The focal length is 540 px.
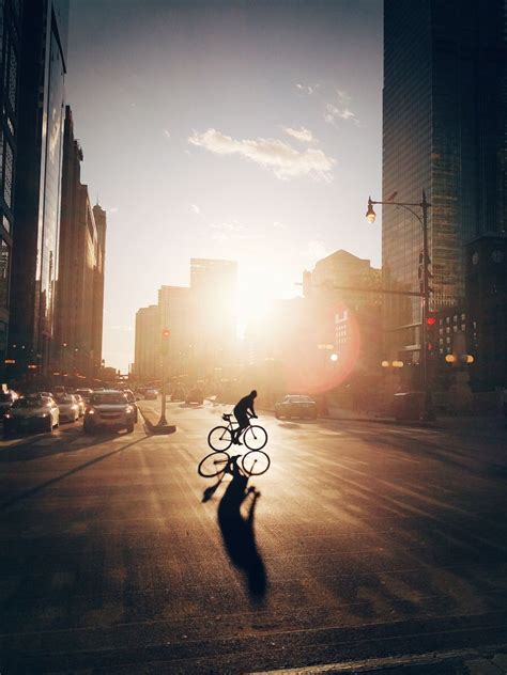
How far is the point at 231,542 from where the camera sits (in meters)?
6.56

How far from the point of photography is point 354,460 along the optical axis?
45.1ft

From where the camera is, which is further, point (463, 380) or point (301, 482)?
point (463, 380)

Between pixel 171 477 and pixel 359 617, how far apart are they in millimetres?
7356

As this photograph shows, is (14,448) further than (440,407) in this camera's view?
No

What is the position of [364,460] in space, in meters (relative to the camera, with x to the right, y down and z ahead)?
(2.81, 3.14, 13.77)

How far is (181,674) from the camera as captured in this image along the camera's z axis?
3457mm

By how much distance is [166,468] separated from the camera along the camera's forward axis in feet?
41.2

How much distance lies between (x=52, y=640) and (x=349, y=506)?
5410mm

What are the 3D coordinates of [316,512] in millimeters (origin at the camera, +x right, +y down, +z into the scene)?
(933, 2607, 8078)

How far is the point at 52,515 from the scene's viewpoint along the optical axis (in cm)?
782

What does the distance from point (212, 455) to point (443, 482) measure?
5.37 m

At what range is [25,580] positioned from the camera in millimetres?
5172

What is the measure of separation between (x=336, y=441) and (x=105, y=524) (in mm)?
12601

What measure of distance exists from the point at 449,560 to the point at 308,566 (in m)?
1.53

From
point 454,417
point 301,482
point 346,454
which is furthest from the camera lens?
point 454,417

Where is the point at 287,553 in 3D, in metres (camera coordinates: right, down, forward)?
(0.38, 2.42, 6.06)

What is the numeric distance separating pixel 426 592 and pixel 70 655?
120 inches

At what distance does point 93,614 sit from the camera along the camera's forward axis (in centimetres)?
440

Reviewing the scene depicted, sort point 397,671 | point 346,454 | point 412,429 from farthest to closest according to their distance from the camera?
1. point 412,429
2. point 346,454
3. point 397,671

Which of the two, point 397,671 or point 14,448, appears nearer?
point 397,671

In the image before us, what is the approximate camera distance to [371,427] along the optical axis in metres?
27.2

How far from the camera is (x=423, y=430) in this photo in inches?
993
